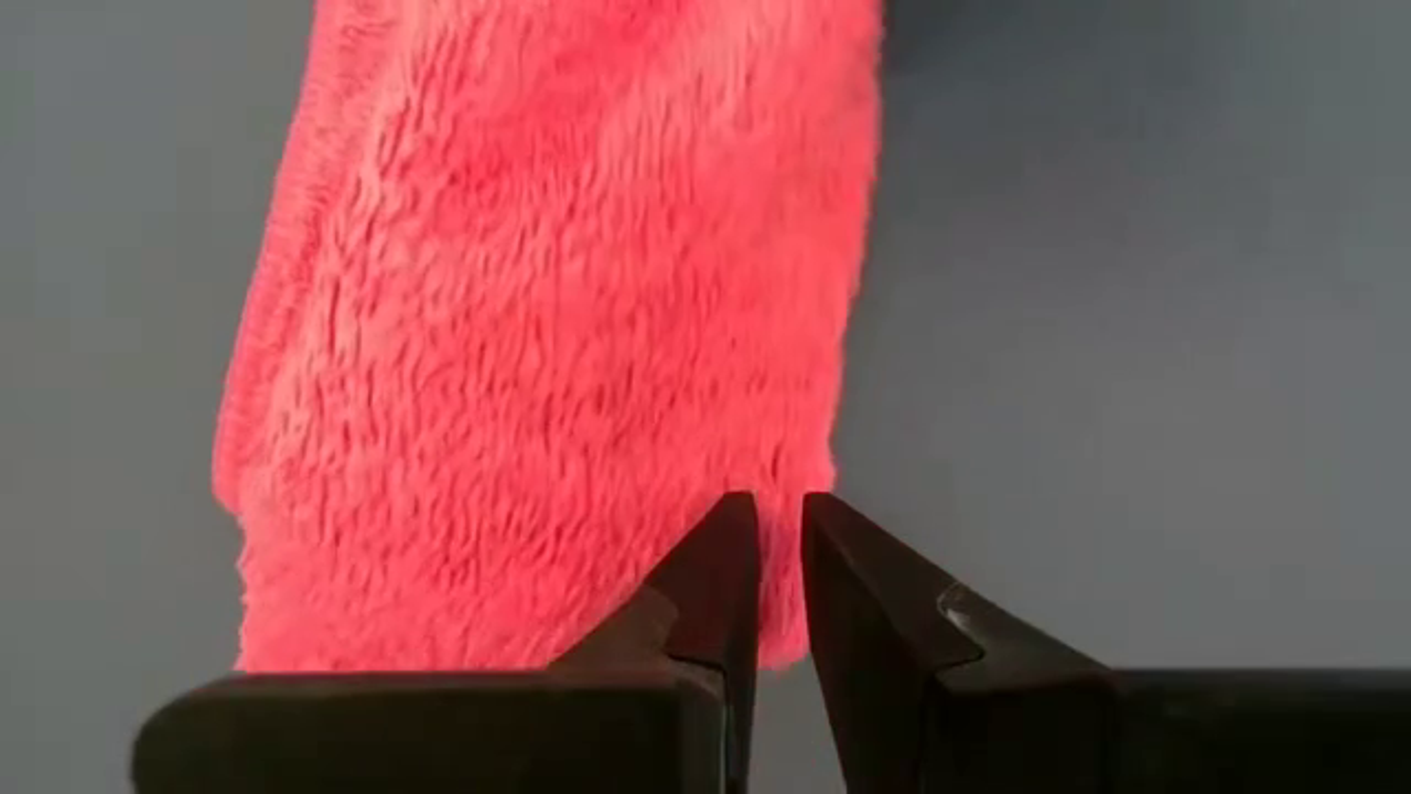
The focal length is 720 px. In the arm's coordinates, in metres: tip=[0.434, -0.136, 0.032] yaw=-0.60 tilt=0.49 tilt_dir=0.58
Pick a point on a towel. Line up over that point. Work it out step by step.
Towel: at (536, 362)
Spot straight below the gripper: (740, 520)
Error right in the image ~ -0.037 m
Error up in the image ~ 0.023 m
Image right, in the arm's axes = (cos(yaw), sin(yaw)) = (cos(-0.60), sin(-0.60)) = (0.825, -0.565)
Image up, in the arm's axes = (-sin(yaw), cos(yaw)) = (0.565, 0.825)
Move = error right * image right + error up * image up = -0.037 * (0.825, -0.565) + 0.023 * (0.565, 0.825) = (-0.018, 0.040) m
Target = tip + move = (0.434, -0.136) + (-0.018, 0.040) = (0.416, -0.096) m
Distance to move = sqrt((-0.018)**2 + 0.040**2) = 0.044 m
Lined up to begin with (within 0.02 m)? 0.044 >= 0.02, so no
